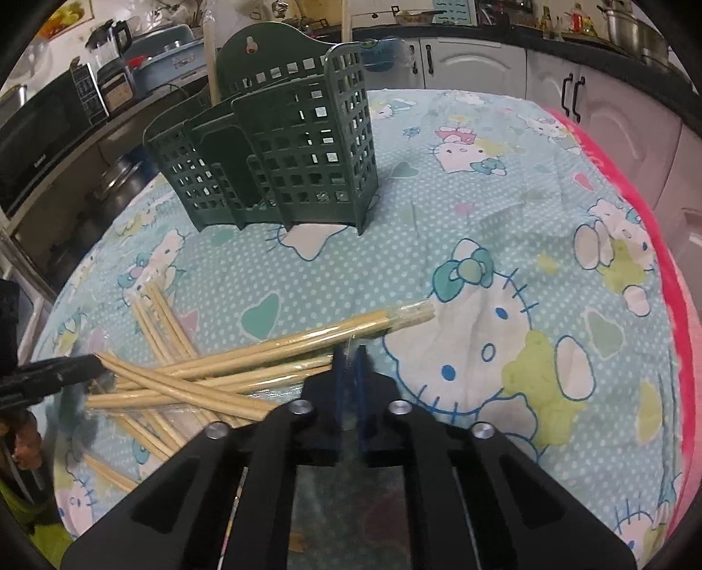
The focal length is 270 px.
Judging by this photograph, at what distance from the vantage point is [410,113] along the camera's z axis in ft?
1.026

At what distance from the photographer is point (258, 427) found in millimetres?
67

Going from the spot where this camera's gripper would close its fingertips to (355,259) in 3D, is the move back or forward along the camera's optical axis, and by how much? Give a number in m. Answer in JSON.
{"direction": "forward", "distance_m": 0.036}

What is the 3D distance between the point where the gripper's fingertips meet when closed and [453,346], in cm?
5.0

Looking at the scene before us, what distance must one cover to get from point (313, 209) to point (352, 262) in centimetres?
5.3

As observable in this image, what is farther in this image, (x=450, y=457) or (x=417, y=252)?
(x=417, y=252)

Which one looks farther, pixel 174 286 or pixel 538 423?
pixel 174 286

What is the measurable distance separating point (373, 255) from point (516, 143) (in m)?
0.239

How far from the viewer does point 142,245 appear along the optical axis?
0.248 m

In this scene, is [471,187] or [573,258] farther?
[471,187]

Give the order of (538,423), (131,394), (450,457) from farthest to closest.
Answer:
(131,394), (538,423), (450,457)

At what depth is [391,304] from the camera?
140 millimetres

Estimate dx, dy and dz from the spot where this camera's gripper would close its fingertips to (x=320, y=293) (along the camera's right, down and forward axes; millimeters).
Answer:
(-18, -33, 25)

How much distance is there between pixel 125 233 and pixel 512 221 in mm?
465

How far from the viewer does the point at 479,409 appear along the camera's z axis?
97 mm

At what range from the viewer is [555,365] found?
9.8 centimetres

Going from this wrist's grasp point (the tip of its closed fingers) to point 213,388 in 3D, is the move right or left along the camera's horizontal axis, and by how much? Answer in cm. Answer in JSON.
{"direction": "left", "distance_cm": 7.2}

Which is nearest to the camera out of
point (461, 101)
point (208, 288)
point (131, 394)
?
point (131, 394)

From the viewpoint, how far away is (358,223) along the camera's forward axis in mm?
178

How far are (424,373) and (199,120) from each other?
0.216 meters

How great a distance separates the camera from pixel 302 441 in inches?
2.61

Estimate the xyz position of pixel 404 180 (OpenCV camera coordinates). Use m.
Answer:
(0.047, -0.090, 0.210)

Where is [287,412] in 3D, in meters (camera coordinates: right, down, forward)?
(-0.019, 0.038, 0.074)

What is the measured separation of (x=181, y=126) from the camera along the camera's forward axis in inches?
5.45

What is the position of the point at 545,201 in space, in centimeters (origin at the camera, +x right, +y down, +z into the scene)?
(15.7, -6.9, 16.5)

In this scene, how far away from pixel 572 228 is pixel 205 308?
0.874ft

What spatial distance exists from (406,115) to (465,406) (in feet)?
1.174
